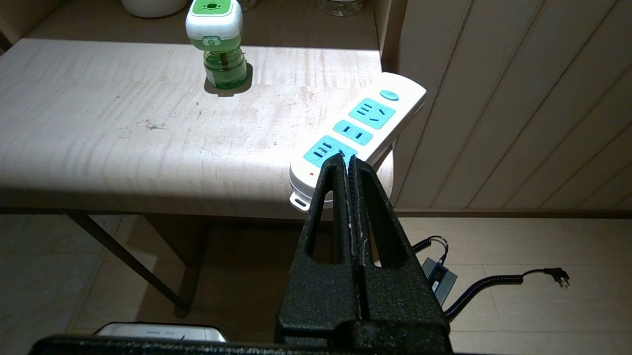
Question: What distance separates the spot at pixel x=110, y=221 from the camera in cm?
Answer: Looks like 106.7 centimetres.

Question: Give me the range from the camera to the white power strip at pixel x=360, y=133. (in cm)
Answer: Roughly 27.1 centimetres from the viewpoint.

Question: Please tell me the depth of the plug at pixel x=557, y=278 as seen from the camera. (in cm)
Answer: Depth: 99.0 centimetres.

